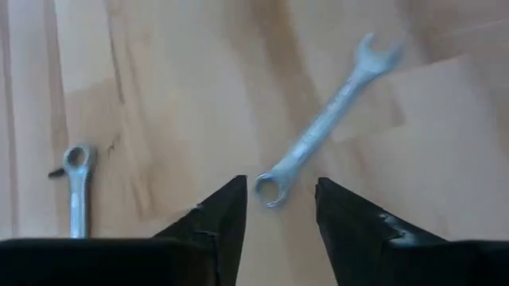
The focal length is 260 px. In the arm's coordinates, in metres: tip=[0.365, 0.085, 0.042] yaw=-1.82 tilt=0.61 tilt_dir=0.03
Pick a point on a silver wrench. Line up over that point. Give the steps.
Silver wrench: at (323, 123)
Spot straight below the gripper: (289, 191)
Offset right in the image ~ 0.022 m
Offset up in the image ~ 0.041 m
Image right, in the arm's axes = (cos(yaw), sin(yaw)) = (cos(-1.82), sin(-1.82)) = (-0.247, -0.969)
Image up, in the arm's axes = (-sin(yaw), cos(yaw)) = (0.969, -0.247)
Move = offset right * image right + offset up * image up = 0.022 * (-0.247, -0.969) + 0.041 * (0.969, -0.247) = (0.034, -0.031) m
New position = tip + move = (0.365, 0.085) + (0.034, -0.031) = (0.399, 0.054) m
Distance to move = sqrt(0.034**2 + (-0.031)**2) = 0.046 m
Lined up already (within 0.02 m)? 0.046 >= 0.02, so no
